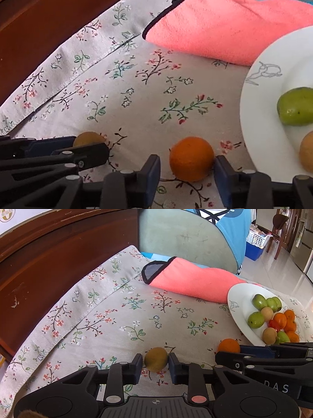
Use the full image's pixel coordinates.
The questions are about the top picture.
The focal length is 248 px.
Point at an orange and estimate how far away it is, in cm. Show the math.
Pixel: (191, 158)
Endpoints: (192, 136), (192, 183)
Size in pixels = 183 - 136 = 47 px
Real size ≈ 2.9 cm
Distance from the camera = focal length * real size / size in pixels = 248 * 2.9 / 47 = 15.3 cm
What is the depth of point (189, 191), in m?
0.168
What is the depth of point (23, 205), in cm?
6.1
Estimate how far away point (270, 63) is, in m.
0.206
